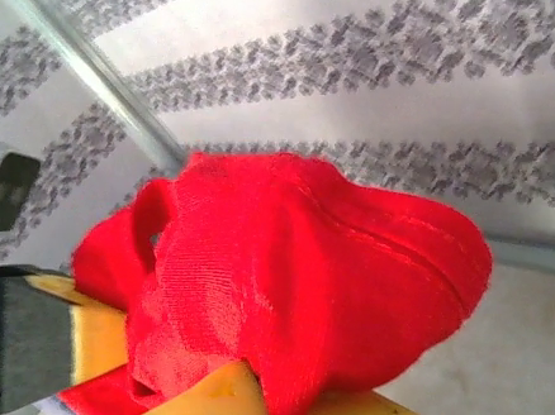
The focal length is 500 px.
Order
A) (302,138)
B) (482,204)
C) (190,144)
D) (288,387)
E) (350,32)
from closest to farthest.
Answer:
1. (288,387)
2. (350,32)
3. (482,204)
4. (302,138)
5. (190,144)

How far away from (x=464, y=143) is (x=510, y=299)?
0.135 m

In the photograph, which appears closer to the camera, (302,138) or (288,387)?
(288,387)

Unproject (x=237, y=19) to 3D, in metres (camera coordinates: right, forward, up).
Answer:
(-0.037, 0.467, 0.177)

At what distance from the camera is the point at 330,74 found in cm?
45.0

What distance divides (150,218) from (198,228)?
140 mm

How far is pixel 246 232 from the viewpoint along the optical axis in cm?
8.5

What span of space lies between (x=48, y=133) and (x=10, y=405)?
55.7 cm

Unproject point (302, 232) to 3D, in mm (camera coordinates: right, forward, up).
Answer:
(4, 82, -4)

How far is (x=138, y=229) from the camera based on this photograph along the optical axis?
0.739 feet

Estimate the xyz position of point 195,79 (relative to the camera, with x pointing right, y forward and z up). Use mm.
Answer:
(-98, 599, 154)

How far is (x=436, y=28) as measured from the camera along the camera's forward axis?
34.5 cm

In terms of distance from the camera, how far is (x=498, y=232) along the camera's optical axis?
0.472 m

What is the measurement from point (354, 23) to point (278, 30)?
0.278 ft

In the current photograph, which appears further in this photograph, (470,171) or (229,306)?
(470,171)

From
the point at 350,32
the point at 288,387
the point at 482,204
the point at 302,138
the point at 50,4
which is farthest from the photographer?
the point at 50,4

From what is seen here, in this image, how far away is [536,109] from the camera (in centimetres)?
34.6

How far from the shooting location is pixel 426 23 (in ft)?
1.138

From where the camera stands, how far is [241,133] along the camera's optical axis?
2.096 ft

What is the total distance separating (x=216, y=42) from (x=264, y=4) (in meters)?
0.101

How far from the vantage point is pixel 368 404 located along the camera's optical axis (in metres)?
0.075

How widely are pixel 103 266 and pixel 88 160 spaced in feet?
1.806
